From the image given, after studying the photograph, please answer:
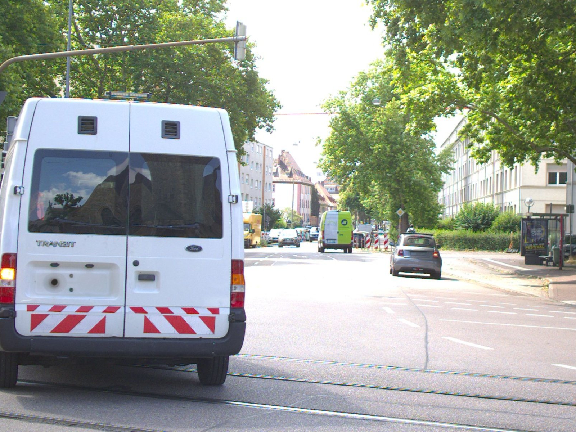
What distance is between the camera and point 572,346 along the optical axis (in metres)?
15.4

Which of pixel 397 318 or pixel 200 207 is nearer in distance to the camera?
pixel 200 207

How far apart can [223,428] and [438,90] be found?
4323 centimetres

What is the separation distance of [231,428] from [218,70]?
199 feet

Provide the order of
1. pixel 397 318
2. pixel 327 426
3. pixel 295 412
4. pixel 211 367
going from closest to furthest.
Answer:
pixel 327 426, pixel 295 412, pixel 211 367, pixel 397 318

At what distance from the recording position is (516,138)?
55063 millimetres

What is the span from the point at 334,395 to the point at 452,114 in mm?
47460

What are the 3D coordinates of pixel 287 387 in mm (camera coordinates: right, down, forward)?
(-5, 1450, 10473)

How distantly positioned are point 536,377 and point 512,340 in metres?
3.93

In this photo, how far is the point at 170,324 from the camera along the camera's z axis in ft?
30.0

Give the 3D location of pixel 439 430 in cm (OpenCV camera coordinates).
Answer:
(106, 150, 865)

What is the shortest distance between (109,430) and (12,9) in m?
42.8

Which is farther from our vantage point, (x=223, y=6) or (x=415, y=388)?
(x=223, y=6)

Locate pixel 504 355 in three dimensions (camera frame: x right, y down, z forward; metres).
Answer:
(2.43, 1.55, 13.80)

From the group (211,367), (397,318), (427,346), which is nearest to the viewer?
(211,367)

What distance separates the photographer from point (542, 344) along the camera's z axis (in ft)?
50.7

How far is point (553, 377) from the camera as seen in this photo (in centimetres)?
1191

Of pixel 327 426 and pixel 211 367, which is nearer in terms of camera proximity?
pixel 327 426

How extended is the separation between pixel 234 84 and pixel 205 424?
5758cm

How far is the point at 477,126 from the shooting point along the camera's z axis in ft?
185

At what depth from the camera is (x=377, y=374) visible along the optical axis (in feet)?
38.1

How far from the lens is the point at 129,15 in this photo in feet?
235

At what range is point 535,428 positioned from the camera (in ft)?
28.7
